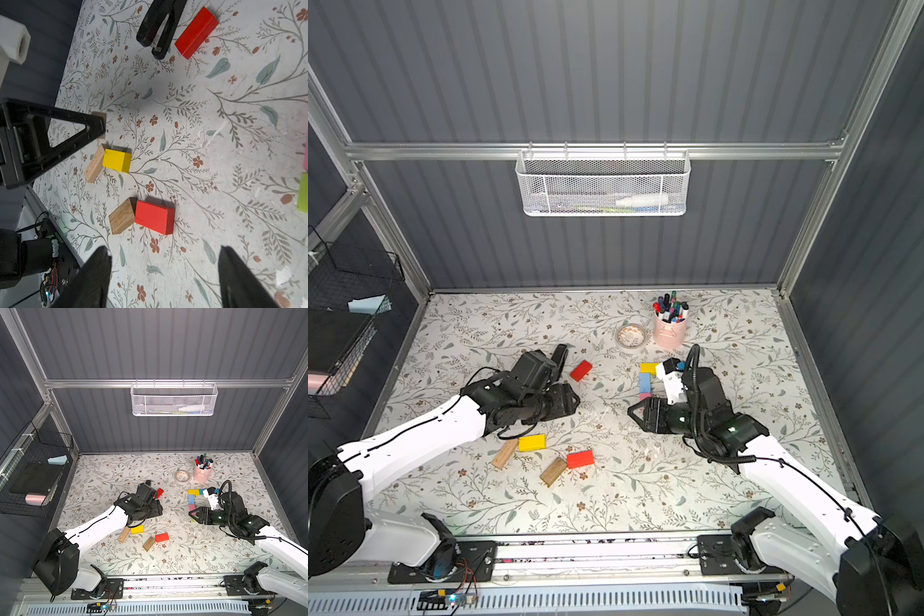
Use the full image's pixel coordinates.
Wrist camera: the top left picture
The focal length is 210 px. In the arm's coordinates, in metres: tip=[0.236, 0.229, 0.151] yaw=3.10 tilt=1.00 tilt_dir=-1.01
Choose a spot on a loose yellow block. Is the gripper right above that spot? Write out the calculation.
Loose yellow block: pixel (117, 160)
Where the gripper would land: (265, 233)
Gap right in the image ≈ -0.220 m
Gap up in the image ≈ 0.092 m
Image right, in the arm's axes = (cos(yaw), sin(yaw)) = (cos(3.10), sin(3.10)) = (-0.999, 0.042)
Image up, in the arm's axes = (-sin(yaw), cos(yaw)) = (-0.042, -0.999)
Move = gap right * image right + gap up * image up = -0.220 * (-0.999, 0.042) + 0.092 * (-0.042, -0.999) = (0.216, -0.101) m
Goal = tip + move = (0.236, 0.229) + (0.216, -0.101) = (0.452, 0.128) m
Distance to move = sqrt(0.216^2 + (-0.101)^2) = 0.238 m
Lined up (within 0.02 m)? 0.238 >= 0.02, so no
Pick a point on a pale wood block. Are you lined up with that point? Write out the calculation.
Pale wood block: pixel (94, 164)
Where the gripper would land: (265, 233)
Gap right in the image ≈ -0.290 m
Gap up in the image ≈ 0.093 m
Image right, in the arm's axes = (cos(yaw), sin(yaw)) = (cos(3.10), sin(3.10)) = (-0.999, 0.042)
Image up, in the arm's axes = (-sin(yaw), cos(yaw)) = (-0.042, -0.999)
Move = gap right * image right + gap up * image up = -0.290 * (-0.999, 0.042) + 0.093 * (-0.042, -0.999) = (0.286, -0.105) m
Goal = tip + move = (0.236, 0.229) + (0.286, -0.105) = (0.522, 0.124) m
Distance to move = sqrt(0.286^2 + (-0.105)^2) = 0.305 m
Lined up (within 0.02 m)? 0.305 >= 0.02, so no
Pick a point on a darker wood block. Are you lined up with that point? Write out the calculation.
Darker wood block: pixel (121, 215)
Where the gripper would land: (265, 233)
Gap right in the image ≈ -0.202 m
Gap up in the image ≈ 0.010 m
Image right, in the arm's axes = (cos(yaw), sin(yaw)) = (cos(3.10), sin(3.10)) = (-0.999, 0.042)
Image up, in the arm's axes = (-sin(yaw), cos(yaw)) = (-0.042, -0.999)
Move = gap right * image right + gap up * image up = -0.202 * (-0.999, 0.042) + 0.010 * (-0.042, -0.999) = (0.201, -0.018) m
Goal = tip + move = (0.236, 0.229) + (0.201, -0.018) = (0.437, 0.211) m
Distance to move = sqrt(0.201^2 + (-0.018)^2) = 0.202 m
Lined up (within 0.02 m)? 0.202 >= 0.02, so no
